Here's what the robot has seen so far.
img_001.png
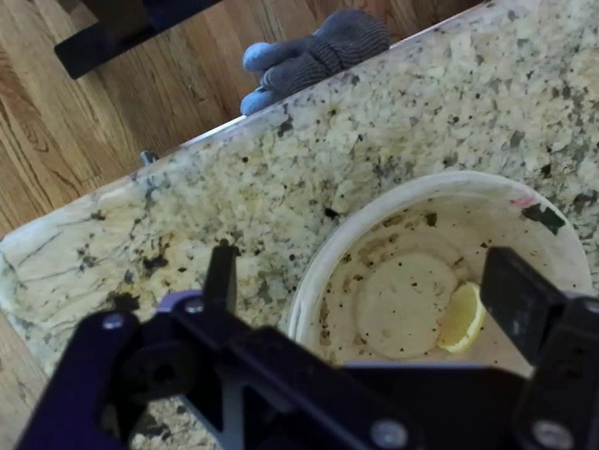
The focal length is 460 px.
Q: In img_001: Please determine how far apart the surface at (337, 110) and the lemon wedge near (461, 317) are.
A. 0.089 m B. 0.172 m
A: B.
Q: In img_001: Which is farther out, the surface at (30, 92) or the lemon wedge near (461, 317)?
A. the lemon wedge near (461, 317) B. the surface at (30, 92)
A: B.
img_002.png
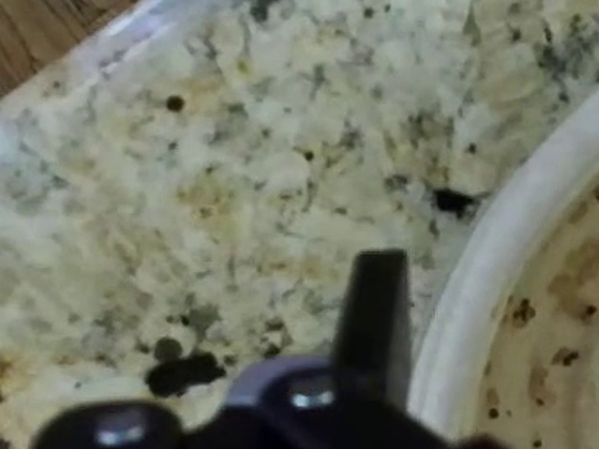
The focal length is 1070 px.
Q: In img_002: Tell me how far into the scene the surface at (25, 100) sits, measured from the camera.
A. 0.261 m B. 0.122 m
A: A.
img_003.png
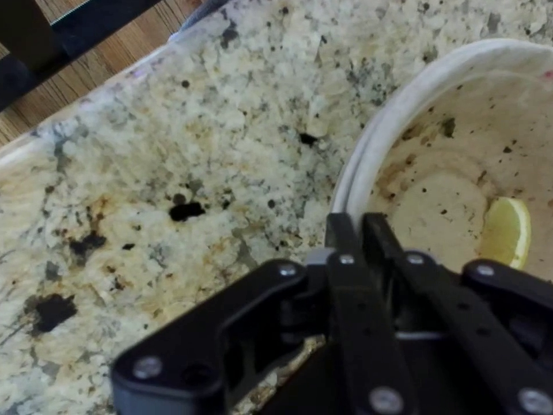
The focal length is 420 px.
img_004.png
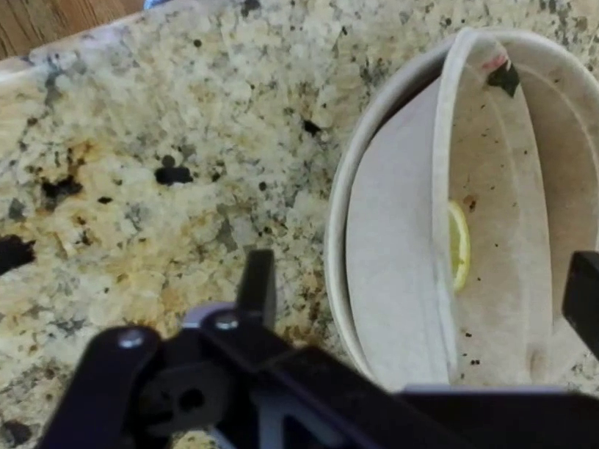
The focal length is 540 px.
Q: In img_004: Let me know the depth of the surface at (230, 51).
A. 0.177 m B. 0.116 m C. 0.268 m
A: C.
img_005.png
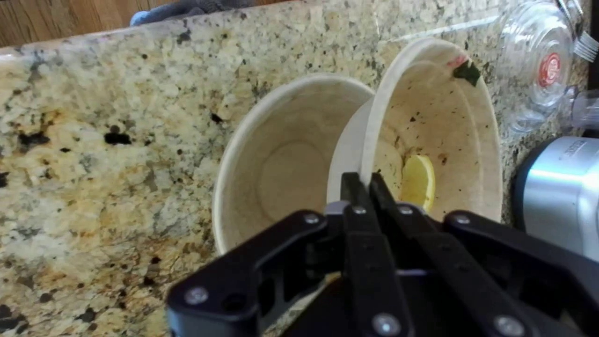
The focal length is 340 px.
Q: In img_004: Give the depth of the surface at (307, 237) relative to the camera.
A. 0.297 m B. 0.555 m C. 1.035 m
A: A.
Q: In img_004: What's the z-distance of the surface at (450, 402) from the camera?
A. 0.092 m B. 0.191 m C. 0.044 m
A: A.
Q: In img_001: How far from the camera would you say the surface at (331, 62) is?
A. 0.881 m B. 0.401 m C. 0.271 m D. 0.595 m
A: B.
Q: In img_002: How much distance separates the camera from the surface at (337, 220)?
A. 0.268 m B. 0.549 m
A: A.
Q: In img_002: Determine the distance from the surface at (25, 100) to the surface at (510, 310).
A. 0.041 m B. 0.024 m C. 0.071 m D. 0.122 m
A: D.
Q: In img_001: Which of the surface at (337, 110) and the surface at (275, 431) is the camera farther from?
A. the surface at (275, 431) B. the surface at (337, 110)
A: B.
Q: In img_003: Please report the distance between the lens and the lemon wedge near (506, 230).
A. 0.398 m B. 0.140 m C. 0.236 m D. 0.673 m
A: C.
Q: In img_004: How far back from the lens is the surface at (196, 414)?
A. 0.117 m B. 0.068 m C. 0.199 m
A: A.
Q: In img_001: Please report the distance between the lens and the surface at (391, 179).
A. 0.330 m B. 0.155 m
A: A.
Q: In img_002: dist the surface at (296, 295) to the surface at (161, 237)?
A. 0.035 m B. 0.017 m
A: A.
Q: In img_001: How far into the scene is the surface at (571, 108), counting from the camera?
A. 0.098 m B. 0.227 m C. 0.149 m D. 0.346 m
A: D.
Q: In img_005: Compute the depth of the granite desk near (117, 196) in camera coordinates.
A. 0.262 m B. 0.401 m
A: A.
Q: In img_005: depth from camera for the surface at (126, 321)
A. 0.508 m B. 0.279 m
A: B.
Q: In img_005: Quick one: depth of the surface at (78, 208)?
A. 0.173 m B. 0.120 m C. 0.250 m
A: C.
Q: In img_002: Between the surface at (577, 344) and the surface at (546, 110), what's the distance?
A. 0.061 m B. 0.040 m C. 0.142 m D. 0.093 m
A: A.
